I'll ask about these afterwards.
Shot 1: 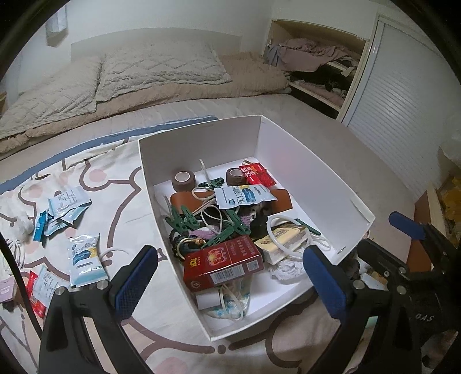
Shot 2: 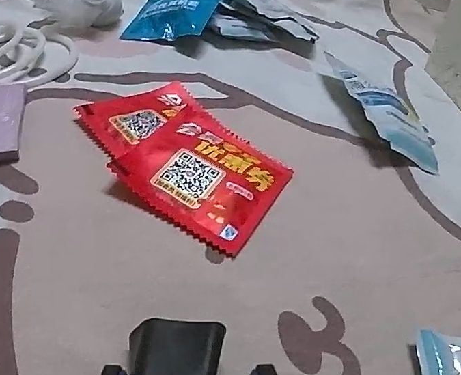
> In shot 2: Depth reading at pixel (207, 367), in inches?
about 4.2 inches
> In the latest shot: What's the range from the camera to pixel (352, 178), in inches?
about 8.7 inches
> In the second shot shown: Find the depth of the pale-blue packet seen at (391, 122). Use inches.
about 9.5 inches
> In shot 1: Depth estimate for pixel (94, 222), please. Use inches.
about 10.2 inches
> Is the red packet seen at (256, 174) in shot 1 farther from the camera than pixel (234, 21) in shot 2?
yes
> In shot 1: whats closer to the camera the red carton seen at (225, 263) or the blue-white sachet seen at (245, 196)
the red carton
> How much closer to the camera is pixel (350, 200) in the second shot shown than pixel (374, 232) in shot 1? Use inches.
4.8 inches
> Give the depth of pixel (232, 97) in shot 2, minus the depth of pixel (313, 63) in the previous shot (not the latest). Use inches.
-18.7 inches
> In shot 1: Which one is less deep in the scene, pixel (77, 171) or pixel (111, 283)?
pixel (111, 283)
